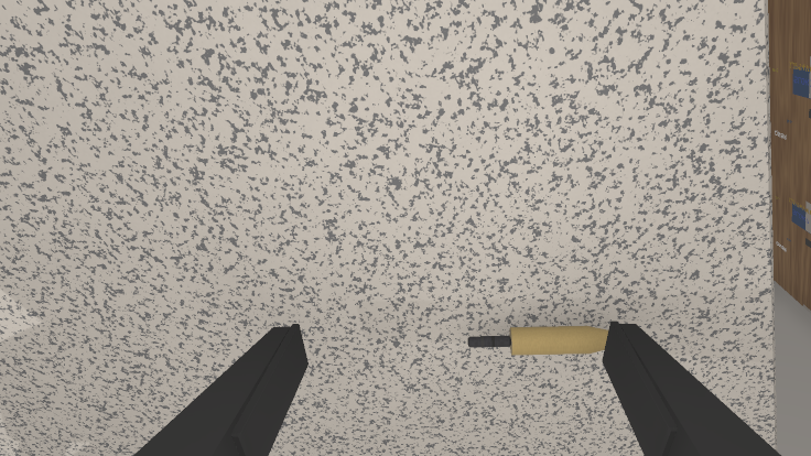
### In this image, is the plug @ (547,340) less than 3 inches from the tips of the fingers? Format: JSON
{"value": true}

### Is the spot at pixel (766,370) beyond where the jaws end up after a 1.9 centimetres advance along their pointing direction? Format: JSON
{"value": false}

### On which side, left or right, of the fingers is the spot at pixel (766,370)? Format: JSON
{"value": "right"}

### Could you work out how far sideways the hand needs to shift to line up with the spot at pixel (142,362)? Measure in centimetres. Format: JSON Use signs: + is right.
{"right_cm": -11.3}

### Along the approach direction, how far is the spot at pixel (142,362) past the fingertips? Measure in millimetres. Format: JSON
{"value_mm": 14}

